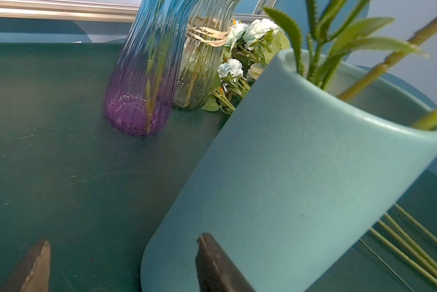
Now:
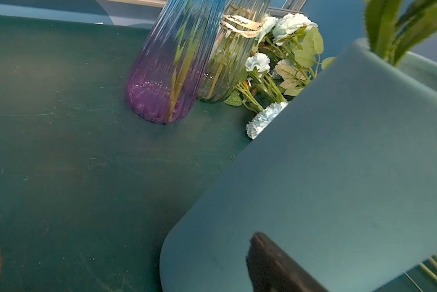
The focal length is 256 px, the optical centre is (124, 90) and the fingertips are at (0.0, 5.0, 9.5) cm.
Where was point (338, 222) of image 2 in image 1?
[274, 215]
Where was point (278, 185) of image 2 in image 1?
[225, 186]
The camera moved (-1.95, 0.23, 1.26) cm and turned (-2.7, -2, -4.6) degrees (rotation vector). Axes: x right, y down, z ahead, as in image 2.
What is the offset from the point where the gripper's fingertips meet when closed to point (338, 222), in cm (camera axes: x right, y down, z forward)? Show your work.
Match in image 1: (274, 215)
Lens distortion: small
Without the rotation = (274, 215) rotated by (2.7, 2, 4.6) degrees = (273, 215)
Shift in x = 273 - 338 = -65 px
Pixels from centre = 273 - 124 = 149 px
Depth = (focal length * move right - pixels from centre * move ahead) / shift = (256 * (-1.95) - 149 * 1.26) / (-65) = (-499.2 - 187.74) / (-65) = -686.94 / (-65) = 10.6 cm
Right of the camera ≈ 8.9 cm
Down from the camera ≈ 5.1 cm
From the fingertips = (right, down, depth) - fingertips = (8.9, 5.1, 10.6) - (0.0, 5.0, 9.5) = (8.9, 0.1, 1.1) cm
Between the fingers? no
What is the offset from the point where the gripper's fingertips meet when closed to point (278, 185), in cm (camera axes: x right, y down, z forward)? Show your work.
Match in image 1: (225, 186)
Lens distortion: small
Without the rotation = (225, 186) rotated by (2.7, 2, 4.6) degrees = (226, 182)
Shift in x = 226 - 278 = -52 px
Pixels from centre = 226 - 124 = 102 px
Depth = (focal length * move right - pixels from centre * move ahead) / shift = (256 * (-1.95) - 102 * 1.26) / (-52) = (-499.2 - 128.52) / (-52) = -627.72 / (-52) = 12.1 cm
Right of the camera ≈ 7.3 cm
Down from the camera ≈ 4.2 cm
From the fingertips = (right, down, depth) - fingertips = (7.3, 4.2, 12.1) - (0.0, 5.0, 9.5) = (7.3, -0.8, 2.6) cm
Between the fingers? no
